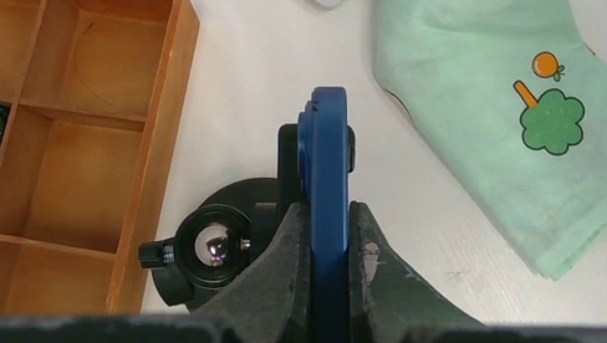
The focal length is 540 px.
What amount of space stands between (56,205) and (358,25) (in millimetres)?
248

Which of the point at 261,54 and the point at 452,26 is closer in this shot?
the point at 452,26

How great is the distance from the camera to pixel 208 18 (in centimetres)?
40.0

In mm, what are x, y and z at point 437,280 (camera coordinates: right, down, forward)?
(92, 74, 366)

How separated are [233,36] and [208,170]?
0.101 metres

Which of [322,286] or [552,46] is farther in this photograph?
[552,46]

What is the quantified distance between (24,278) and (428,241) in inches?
10.72

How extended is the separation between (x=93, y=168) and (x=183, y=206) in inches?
2.71

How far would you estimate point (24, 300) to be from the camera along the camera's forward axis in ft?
1.211

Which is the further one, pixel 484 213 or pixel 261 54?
pixel 261 54

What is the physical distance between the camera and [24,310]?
368mm

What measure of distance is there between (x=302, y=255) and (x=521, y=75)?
12.86 inches

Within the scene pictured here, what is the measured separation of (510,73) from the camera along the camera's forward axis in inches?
14.80

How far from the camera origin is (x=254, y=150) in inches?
15.10

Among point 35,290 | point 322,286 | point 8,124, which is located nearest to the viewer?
point 322,286

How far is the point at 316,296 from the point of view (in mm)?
84

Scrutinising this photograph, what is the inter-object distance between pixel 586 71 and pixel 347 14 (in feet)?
0.593

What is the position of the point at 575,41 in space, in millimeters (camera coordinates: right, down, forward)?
(200, -96, 377)

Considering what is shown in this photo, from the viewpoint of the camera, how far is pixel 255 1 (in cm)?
40.0

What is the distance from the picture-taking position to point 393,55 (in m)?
0.370

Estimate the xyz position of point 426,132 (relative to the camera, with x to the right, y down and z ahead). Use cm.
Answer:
(8.6, -2.8, 37.2)

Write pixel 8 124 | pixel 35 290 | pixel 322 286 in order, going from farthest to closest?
pixel 35 290
pixel 8 124
pixel 322 286

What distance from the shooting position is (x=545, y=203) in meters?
0.360
